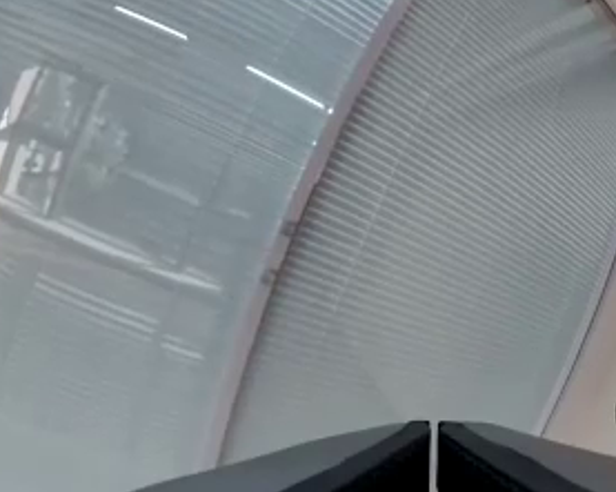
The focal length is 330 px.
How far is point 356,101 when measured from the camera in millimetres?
738

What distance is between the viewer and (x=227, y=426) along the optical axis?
0.767 m

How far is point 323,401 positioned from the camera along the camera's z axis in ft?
2.631

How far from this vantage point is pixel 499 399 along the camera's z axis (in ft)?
2.932

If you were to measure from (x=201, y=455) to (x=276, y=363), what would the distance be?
29.6 cm

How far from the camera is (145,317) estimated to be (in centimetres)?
71.5

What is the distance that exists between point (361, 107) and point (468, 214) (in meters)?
0.386

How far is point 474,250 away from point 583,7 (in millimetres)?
995

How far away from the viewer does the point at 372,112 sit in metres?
0.747

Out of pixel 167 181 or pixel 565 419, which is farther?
pixel 565 419

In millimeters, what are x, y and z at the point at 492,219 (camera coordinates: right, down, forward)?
(496, -79, 821)

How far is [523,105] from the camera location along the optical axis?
0.793 meters

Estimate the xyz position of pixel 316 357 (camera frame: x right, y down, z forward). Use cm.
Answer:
(1.3, 26.2, 78.9)

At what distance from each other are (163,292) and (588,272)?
1.277 metres

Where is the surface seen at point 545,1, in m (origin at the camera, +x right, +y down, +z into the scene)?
(0.681, -0.818, 0.756)

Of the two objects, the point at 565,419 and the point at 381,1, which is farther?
the point at 565,419

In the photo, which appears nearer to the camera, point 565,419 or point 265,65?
point 265,65

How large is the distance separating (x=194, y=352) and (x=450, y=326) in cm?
63.4

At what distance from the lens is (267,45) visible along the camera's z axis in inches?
27.12

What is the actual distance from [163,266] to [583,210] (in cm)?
121.7

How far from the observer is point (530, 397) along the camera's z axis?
0.920 metres
